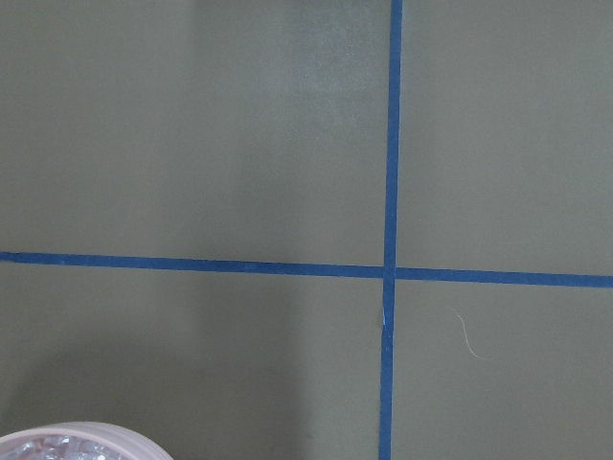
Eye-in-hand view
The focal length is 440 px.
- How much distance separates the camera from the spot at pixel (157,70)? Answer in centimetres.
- 41.0 centimeters
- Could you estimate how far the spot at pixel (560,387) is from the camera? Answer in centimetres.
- 36.6 centimeters
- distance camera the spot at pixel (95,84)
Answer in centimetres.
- 41.2 centimeters
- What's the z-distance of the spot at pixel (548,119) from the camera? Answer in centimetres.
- 38.8 centimeters
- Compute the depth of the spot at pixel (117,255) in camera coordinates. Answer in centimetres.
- 39.5 centimeters
